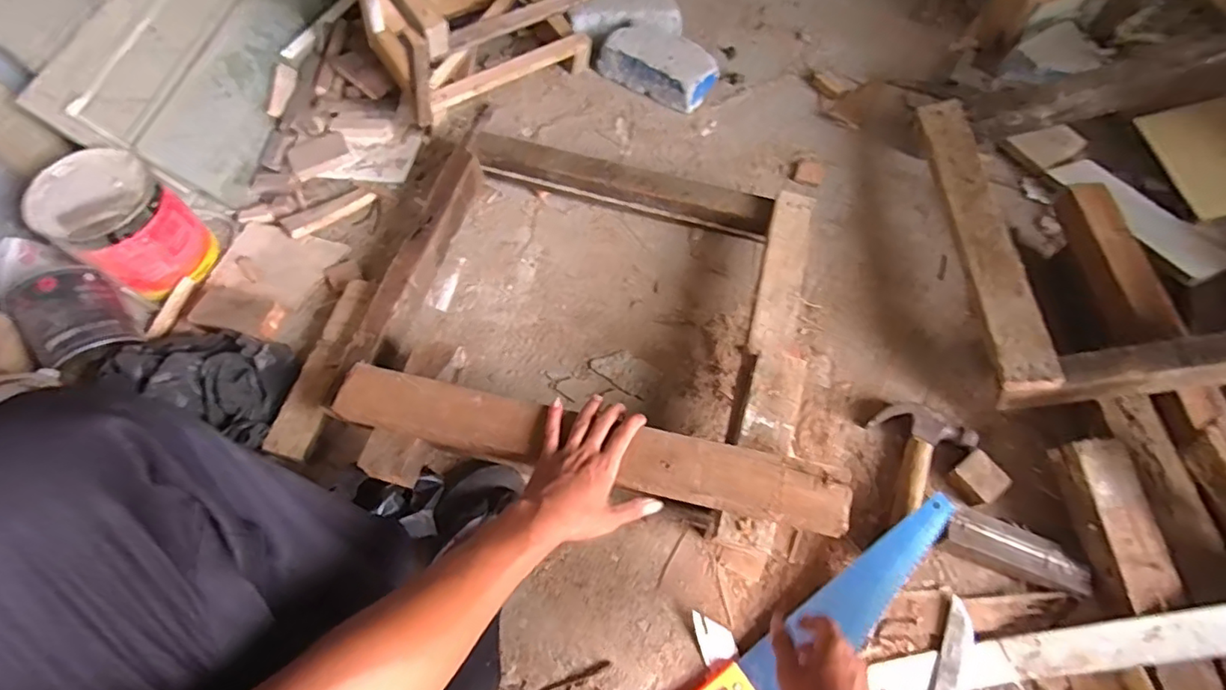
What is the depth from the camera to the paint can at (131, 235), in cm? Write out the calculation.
Edge pixels: (39, 171), (206, 276)
Actual span across the line of sight ≈ 28.1 cm
Span in pixels = √((206 − 39)² + (276 − 171)²) = 197 px
Focal length ≈ 570 px
Distance = focal length × actual span ÷ span in pixels = 570 × 28.1 ÷ 197 = 81.3 cm
